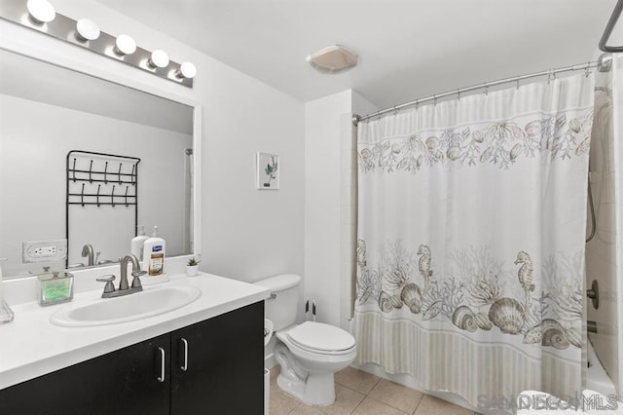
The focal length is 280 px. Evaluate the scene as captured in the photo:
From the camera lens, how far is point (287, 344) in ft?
6.19

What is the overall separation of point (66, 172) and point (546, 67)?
2921 mm

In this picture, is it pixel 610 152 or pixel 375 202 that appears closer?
pixel 610 152

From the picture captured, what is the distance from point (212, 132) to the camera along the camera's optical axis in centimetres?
185

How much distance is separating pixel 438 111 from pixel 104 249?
2083mm

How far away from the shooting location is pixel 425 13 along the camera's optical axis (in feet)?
4.71

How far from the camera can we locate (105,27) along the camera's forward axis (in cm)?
139

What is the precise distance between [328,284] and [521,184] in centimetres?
155

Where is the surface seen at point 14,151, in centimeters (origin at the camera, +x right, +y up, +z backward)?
(-120, 23, -114)

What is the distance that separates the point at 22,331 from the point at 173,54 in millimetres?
1507

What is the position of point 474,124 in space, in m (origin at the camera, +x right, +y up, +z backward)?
(0.99, 0.50, -1.71)

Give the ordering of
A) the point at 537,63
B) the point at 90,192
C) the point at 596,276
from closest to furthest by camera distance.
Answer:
the point at 90,192
the point at 596,276
the point at 537,63

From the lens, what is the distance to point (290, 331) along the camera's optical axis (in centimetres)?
194

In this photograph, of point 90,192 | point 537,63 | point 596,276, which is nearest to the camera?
point 90,192

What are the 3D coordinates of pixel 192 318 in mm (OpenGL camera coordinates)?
(-463, -429, -1095)

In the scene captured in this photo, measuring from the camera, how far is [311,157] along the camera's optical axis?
254 centimetres

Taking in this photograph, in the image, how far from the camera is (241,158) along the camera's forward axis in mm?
2033

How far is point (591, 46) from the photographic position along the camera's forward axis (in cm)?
167

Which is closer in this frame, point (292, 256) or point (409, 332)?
point (409, 332)

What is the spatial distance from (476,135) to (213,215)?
1712mm

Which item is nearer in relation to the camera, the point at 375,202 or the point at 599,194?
the point at 599,194

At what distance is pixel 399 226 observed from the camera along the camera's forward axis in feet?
6.61

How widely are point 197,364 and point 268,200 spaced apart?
1.32 m
